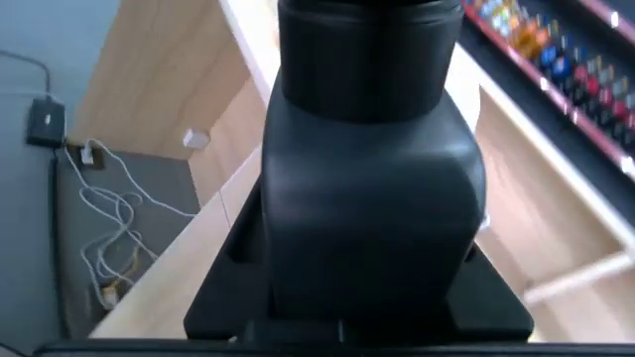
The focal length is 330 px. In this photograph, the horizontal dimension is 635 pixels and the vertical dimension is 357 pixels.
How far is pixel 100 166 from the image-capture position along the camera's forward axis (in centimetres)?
129.7

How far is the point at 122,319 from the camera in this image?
796 millimetres

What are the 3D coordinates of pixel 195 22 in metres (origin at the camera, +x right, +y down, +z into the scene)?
(-0.389, -0.508, 1.053)

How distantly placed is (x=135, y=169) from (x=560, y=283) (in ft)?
4.821

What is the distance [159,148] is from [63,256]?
0.567 m

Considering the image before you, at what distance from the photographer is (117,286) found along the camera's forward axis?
1.074 meters

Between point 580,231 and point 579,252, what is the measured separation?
37 millimetres

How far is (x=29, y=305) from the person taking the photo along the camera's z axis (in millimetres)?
922

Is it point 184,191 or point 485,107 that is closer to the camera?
point 485,107

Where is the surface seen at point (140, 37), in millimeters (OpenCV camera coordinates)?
(-558, -450, 1030)

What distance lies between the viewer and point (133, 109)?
1.231 meters

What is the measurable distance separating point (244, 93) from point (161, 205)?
58.1 centimetres

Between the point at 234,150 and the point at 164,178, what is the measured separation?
0.349 metres

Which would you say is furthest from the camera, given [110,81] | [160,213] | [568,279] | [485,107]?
[160,213]

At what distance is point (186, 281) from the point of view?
1.720 ft

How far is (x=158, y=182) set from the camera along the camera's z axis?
1404 millimetres

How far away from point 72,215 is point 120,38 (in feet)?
2.063

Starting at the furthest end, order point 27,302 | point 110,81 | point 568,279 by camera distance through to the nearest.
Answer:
point 110,81
point 27,302
point 568,279

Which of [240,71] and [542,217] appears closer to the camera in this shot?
[542,217]

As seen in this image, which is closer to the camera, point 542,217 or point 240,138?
point 542,217

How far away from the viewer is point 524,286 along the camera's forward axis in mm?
620

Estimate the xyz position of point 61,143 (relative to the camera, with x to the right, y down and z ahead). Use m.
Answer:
(-0.971, -0.133, 1.233)

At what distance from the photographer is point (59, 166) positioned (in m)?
1.208
